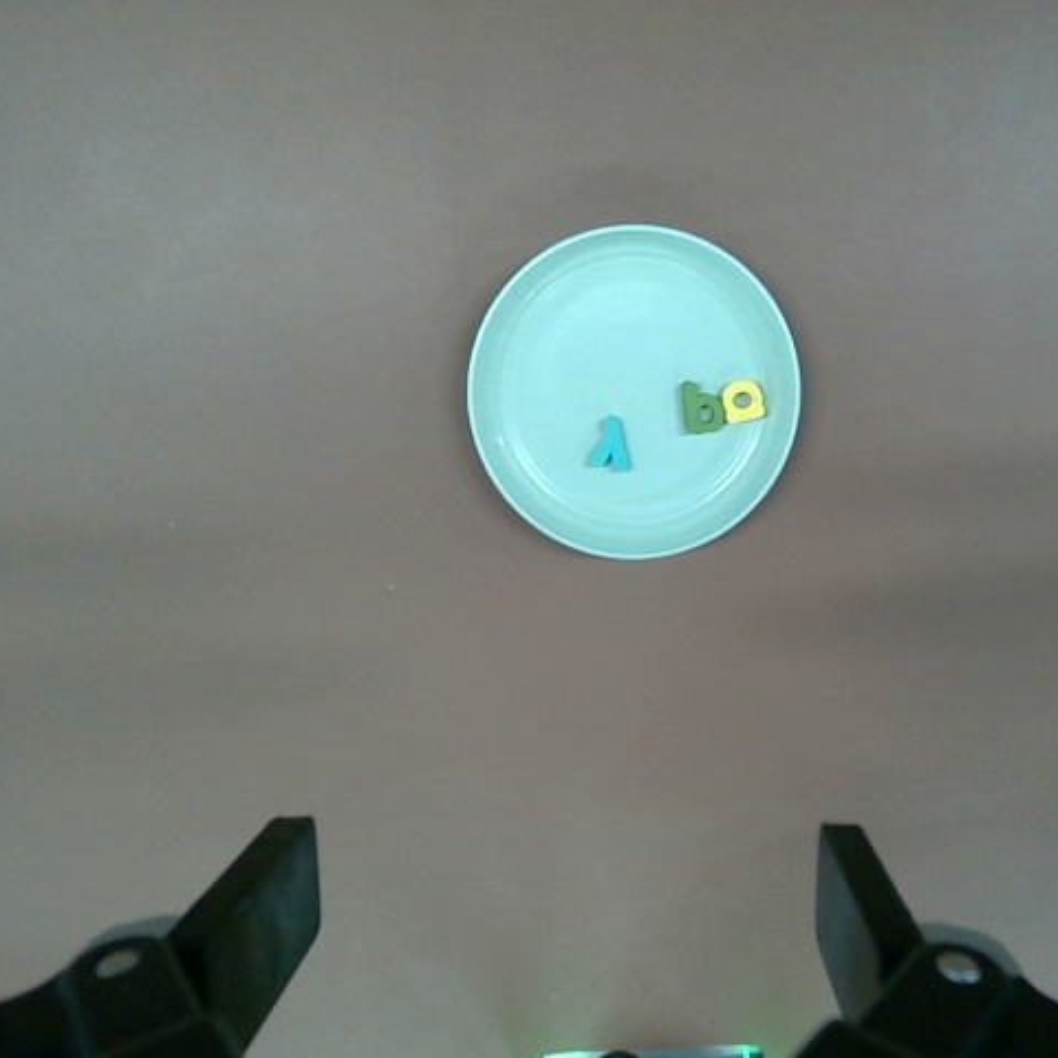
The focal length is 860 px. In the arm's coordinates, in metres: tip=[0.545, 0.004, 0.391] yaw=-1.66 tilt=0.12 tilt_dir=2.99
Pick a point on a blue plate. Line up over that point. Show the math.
Blue plate: pixel (622, 314)
Where the gripper would land: (612, 486)
Gap right in the picture ≈ 0.008 m
Gap up in the picture ≈ 0.105 m
Picture right, in the arm's axes = (cos(yaw), sin(yaw)) = (cos(-1.66), sin(-1.66)) = (-0.089, -0.996)
Picture up, in the arm's axes = (-sin(yaw), cos(yaw)) = (0.996, -0.089)
Move = gap right × picture right + gap up × picture up = 0.008 × (-0.089, -0.996) + 0.105 × (0.996, -0.089) = (0.104, -0.017) m
New position = tip + move = (0.545, 0.004) + (0.104, -0.017) = (0.649, -0.013) m
Distance to move = √(0.104² + (-0.017)²) = 0.105 m
Lined up before the move (within 0.02 m)? 0.105 ≥ 0.02, so no
